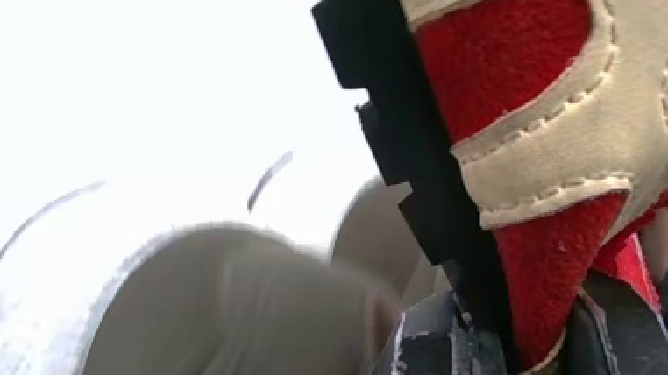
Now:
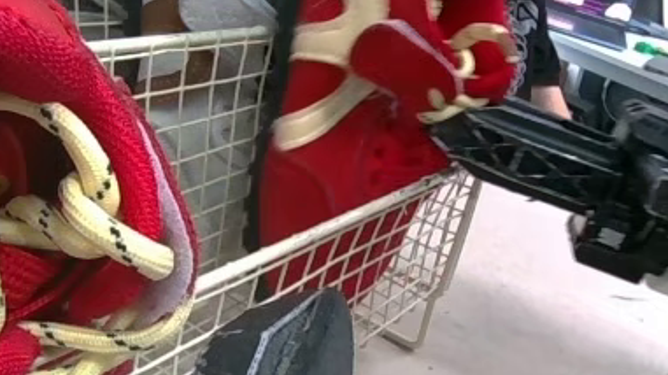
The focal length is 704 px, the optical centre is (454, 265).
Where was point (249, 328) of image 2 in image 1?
on the gripper
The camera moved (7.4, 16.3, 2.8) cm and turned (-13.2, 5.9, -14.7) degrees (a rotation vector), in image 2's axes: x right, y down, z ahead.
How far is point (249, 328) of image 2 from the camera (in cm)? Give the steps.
In image 1: it moves with the camera, so can't triangulate
Depth by eye ≈ 7.7 cm
